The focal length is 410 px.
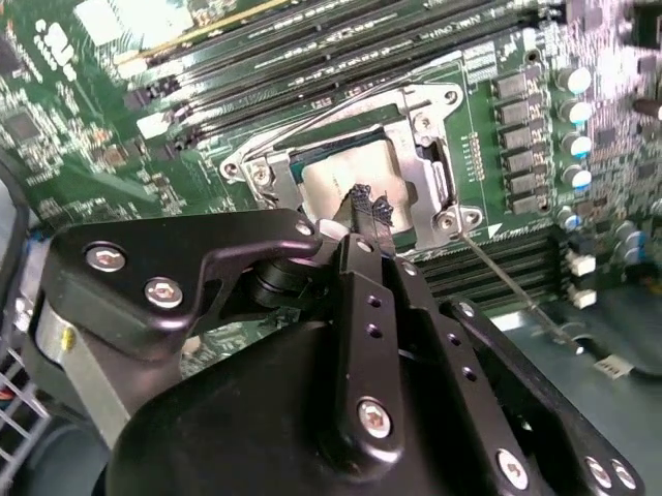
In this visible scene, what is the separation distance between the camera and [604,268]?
0.659 ft

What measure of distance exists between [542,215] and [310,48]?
0.411 ft

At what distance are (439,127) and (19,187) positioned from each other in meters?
0.18

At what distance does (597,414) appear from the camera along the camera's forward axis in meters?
0.16

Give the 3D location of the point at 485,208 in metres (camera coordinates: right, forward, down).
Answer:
(0.070, 0.184, -0.017)

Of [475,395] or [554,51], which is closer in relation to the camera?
[475,395]

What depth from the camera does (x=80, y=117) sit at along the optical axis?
0.540 ft

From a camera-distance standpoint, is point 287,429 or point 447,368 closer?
point 287,429

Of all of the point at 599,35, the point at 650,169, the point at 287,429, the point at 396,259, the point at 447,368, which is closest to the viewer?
the point at 287,429

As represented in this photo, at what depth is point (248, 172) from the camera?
0.565ft

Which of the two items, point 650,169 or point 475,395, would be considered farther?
point 650,169

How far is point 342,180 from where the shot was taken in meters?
0.17

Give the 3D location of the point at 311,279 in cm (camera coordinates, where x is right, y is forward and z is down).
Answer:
(-0.5, 11.1, 0.9)

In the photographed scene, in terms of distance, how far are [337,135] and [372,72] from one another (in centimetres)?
2.7

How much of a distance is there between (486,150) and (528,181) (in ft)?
0.07

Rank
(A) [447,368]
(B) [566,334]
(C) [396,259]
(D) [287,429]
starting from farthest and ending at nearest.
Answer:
1. (B) [566,334]
2. (C) [396,259]
3. (A) [447,368]
4. (D) [287,429]

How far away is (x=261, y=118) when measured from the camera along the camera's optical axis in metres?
0.16

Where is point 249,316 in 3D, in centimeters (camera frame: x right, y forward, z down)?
(-2.0, 10.5, 1.8)

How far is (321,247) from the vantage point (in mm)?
120

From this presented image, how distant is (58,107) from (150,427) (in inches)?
6.27

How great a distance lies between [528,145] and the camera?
0.17m

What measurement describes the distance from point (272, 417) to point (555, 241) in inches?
6.50

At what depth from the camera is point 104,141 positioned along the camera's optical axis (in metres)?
0.17
